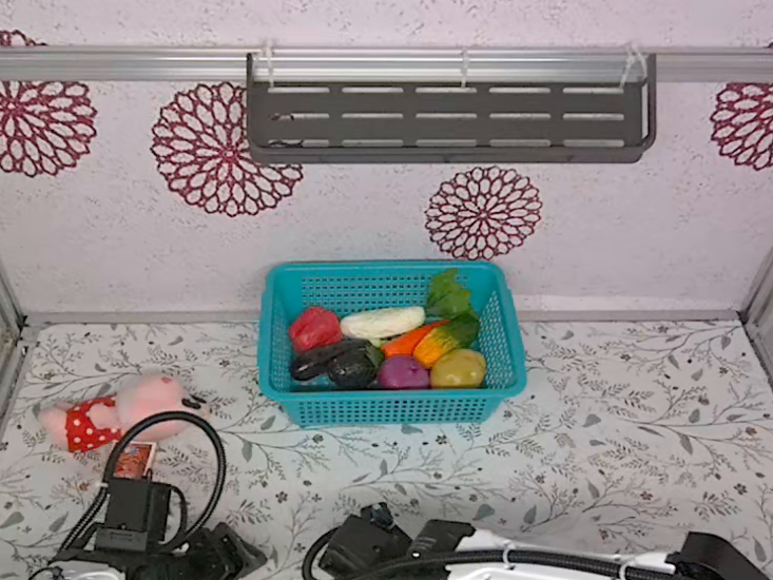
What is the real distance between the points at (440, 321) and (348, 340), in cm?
14.5
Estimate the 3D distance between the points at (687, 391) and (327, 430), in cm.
53.1
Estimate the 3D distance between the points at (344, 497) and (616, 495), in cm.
35.9
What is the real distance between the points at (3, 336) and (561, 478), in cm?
89.6
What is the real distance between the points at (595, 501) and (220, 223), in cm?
65.3
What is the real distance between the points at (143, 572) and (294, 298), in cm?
57.1
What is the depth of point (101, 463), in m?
1.06
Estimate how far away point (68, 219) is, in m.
1.15
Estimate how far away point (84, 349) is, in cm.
120.2
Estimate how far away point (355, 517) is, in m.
0.72
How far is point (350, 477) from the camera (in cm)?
105.0
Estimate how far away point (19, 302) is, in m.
1.25
